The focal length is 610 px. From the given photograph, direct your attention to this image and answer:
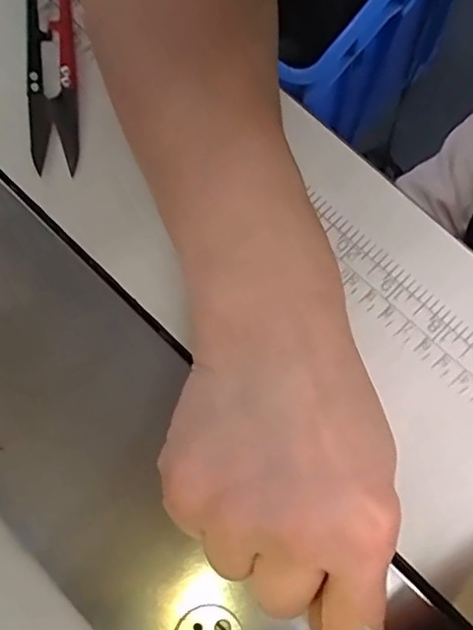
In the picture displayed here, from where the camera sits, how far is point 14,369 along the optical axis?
27.2cm

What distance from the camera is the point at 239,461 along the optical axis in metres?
0.18

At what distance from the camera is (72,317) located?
281 millimetres

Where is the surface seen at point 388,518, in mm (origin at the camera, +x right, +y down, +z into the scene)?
(46, 62, 178)

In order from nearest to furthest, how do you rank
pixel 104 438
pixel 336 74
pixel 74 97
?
1. pixel 104 438
2. pixel 74 97
3. pixel 336 74

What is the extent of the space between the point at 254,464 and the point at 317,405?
0.03 m

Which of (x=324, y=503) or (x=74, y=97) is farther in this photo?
(x=74, y=97)

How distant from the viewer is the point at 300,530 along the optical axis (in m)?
0.18

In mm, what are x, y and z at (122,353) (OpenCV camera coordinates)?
(-52, 18, 276)

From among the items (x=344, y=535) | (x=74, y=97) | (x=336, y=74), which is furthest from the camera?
(x=336, y=74)

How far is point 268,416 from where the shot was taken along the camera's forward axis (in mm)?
191

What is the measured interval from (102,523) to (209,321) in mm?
102

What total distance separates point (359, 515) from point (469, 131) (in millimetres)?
375

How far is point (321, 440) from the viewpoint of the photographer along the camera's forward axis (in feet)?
0.61

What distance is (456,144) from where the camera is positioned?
1.528 ft

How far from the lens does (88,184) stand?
27.6 cm

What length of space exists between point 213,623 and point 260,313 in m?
0.12

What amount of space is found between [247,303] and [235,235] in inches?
1.05

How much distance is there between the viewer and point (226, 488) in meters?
0.18

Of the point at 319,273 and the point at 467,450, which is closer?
the point at 319,273

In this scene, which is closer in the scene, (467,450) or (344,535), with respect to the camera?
(344,535)

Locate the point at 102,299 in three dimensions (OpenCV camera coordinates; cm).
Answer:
(-6.1, -0.6, 27.9)

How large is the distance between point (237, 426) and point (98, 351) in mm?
108
